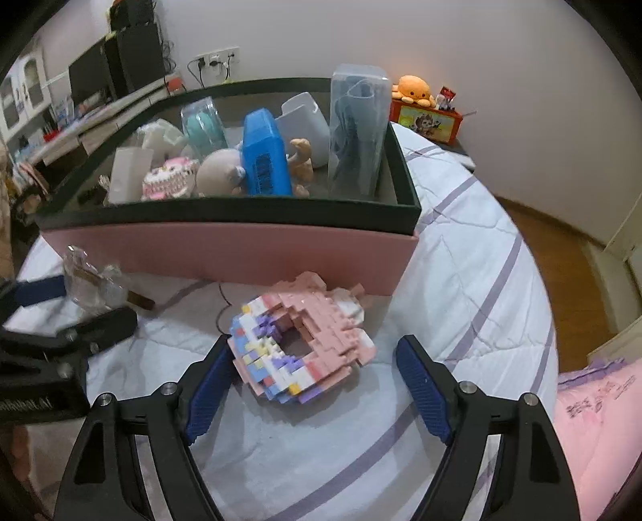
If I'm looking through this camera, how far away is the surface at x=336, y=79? 102 millimetres.
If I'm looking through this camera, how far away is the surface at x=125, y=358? 102 millimetres.
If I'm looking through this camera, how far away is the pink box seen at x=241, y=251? 106 millimetres.
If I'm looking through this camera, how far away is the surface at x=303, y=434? 88 millimetres.
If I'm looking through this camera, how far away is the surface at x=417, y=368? 86 millimetres.
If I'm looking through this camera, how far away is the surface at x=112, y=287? 110 millimetres.
